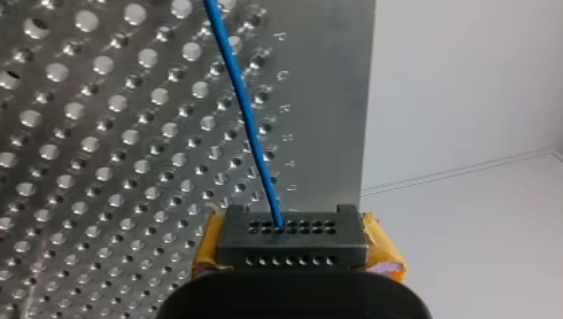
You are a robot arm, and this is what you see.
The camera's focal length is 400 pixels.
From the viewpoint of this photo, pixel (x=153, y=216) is 25 centimetres away.
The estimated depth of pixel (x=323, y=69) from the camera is 21 centimetres.
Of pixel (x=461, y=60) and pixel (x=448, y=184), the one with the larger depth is pixel (x=448, y=184).
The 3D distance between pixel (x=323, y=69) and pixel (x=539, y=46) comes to 114 centimetres.
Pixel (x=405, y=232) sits 112 centimetres from the camera.
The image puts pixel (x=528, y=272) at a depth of 99 centimetres.
